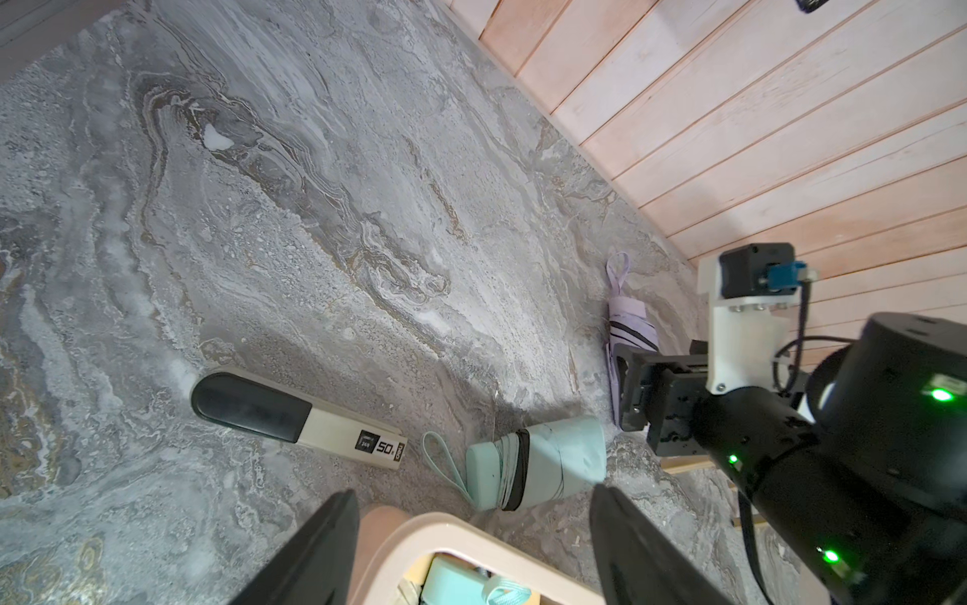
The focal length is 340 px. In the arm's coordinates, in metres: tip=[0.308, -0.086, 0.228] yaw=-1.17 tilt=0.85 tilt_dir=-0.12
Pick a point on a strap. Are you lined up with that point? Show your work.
Strap: pixel (455, 482)
Going straight down, the gripper lands at: (355, 439)
Gap right in the picture ≈ 0.100 m
Gap up in the picture ≈ -0.044 m
Picture right, in the arm's axes = (cos(yaw), sin(yaw)) = (cos(-1.17), sin(-1.17)) = (0.390, -0.921)
Picture up, in the arm's axes = (-sin(yaw), cos(yaw)) = (0.921, 0.390)
Move = gap right × picture right + gap up × picture up = 0.100 × (0.390, -0.921) + (-0.044) × (0.921, 0.390) = (-0.002, -0.109) m
Goal = tip + move = (0.308, -0.086) + (-0.002, -0.109) = (0.306, -0.195) m
Distance to move = √((-0.002)² + (-0.109)²) = 0.109 m
Lined up (within 0.02 m)? 0.109 ≥ 0.02, so no
